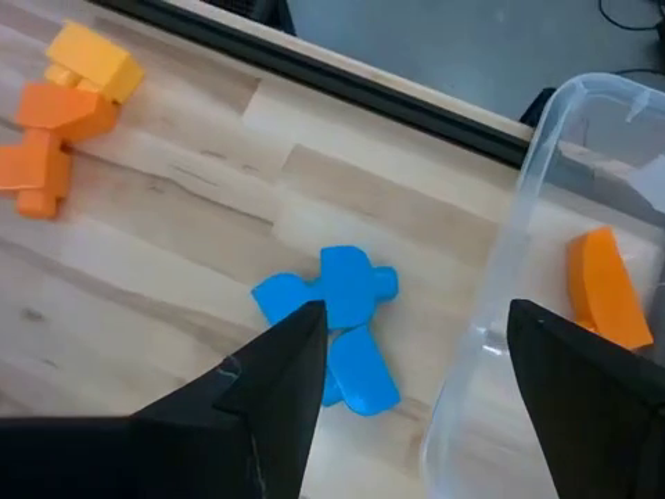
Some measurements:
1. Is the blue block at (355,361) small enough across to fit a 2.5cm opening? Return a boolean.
False
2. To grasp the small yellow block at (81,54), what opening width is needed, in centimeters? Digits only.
4.5
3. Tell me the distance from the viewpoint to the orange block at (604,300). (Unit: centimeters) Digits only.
34.9
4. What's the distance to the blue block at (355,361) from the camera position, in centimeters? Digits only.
33.9
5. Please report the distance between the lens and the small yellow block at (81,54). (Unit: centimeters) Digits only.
38.2
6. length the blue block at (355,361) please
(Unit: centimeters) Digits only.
6.3
